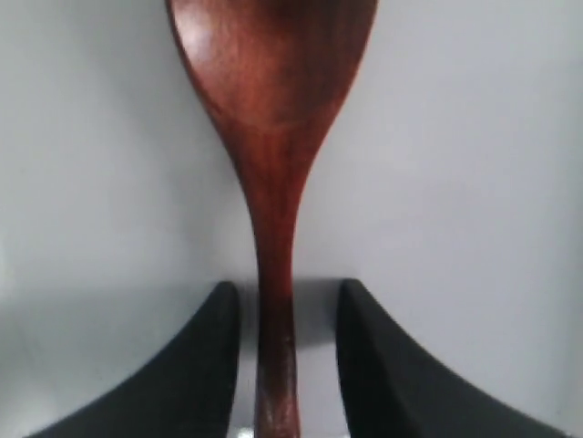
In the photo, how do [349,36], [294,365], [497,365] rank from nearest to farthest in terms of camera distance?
[349,36] < [294,365] < [497,365]

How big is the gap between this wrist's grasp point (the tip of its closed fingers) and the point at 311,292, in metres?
0.01

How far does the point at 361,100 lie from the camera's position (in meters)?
0.11

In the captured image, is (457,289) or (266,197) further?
(457,289)

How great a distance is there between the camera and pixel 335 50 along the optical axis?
0.285ft

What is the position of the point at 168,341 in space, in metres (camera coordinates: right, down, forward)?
(-0.023, 0.027, 0.086)

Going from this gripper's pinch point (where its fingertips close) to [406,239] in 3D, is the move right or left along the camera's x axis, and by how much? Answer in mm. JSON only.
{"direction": "right", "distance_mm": 32}

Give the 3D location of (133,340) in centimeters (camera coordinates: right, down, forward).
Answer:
(-4.5, 4.0, 12.9)

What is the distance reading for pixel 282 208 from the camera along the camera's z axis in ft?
0.32

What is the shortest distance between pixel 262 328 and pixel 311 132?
0.05 meters

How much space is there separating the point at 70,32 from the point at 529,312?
0.14m

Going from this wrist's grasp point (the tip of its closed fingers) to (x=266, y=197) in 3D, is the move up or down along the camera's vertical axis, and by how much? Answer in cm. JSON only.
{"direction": "up", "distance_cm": 3.2}

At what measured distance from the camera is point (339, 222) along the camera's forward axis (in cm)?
11.9

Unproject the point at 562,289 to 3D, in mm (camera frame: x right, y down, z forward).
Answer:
(76, 25, 126)

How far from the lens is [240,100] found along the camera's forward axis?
8.8 centimetres

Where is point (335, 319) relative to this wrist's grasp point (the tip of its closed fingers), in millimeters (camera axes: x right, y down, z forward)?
(14, 2, 8)

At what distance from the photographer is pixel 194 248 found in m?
0.12

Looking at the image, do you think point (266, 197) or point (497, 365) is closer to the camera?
point (266, 197)

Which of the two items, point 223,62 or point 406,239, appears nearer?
point 223,62

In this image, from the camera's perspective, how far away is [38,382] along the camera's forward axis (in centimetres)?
13.3

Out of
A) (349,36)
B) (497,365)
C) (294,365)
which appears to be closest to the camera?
(349,36)

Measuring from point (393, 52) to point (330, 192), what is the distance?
3.7cm

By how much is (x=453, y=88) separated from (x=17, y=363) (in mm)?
140

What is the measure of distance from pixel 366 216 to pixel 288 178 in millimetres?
32

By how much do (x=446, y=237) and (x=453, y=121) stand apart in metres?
0.03

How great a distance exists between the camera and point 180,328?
0.298ft

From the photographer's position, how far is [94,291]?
0.405 ft
